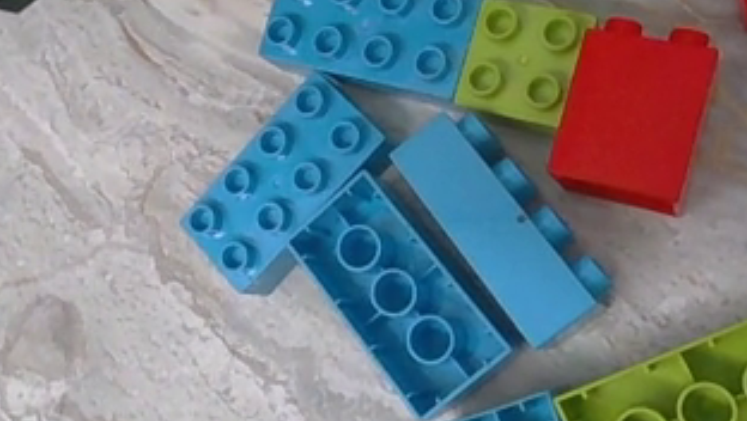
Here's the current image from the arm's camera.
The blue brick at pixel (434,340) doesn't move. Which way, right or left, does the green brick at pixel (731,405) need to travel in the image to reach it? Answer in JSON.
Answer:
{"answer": "left"}
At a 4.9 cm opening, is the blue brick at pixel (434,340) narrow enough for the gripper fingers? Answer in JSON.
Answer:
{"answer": true}
